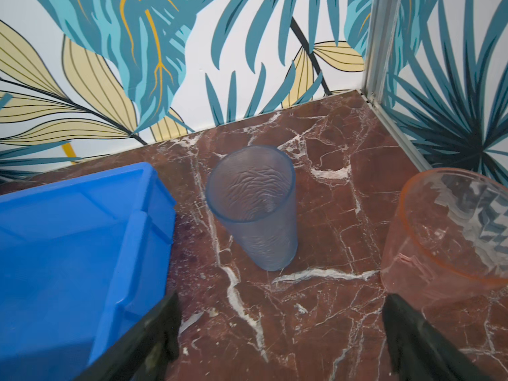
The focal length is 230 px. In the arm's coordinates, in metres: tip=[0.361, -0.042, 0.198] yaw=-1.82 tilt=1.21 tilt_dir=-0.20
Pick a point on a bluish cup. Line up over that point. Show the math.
Bluish cup: pixel (252, 179)
Where the gripper would land: (302, 359)
Offset right in the image ~ -0.039 m
Offset up in the image ~ 0.142 m
Image right, in the arm's axes = (cos(yaw), sin(yaw)) = (cos(-1.82), sin(-1.82)) = (-0.247, -0.969)
Image up, in the arm's axes = (-sin(yaw), cos(yaw)) = (0.969, -0.247)
Move = offset right * image right + offset up * image up = -0.039 * (-0.247, -0.969) + 0.142 * (0.969, -0.247) = (0.147, 0.003) m
Goal = tip + move = (0.361, -0.042) + (0.147, 0.003) = (0.508, -0.039) m
Distance to move = sqrt(0.147**2 + 0.003**2) = 0.147 m
Already lined up (within 0.02 m)? 0.147 >= 0.02, so no
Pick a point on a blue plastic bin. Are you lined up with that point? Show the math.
Blue plastic bin: pixel (66, 247)
Where the gripper would land: (302, 359)
Offset right in the image ~ -0.355 m
Offset up in the image ~ 0.137 m
Image right, in the arm's axes = (cos(yaw), sin(yaw)) = (cos(-1.82), sin(-1.82)) = (-0.247, -0.969)
Image up, in the arm's axes = (-sin(yaw), cos(yaw)) = (0.969, -0.247)
Move = offset right * image right + offset up * image up = -0.355 * (-0.247, -0.969) + 0.137 * (0.969, -0.247) = (0.220, 0.310) m
Goal = tip + move = (0.361, -0.042) + (0.220, 0.310) = (0.581, 0.268) m
Distance to move = sqrt(0.220**2 + 0.310**2) = 0.380 m
Lined up (within 0.02 m)? 0.380 >= 0.02, so no
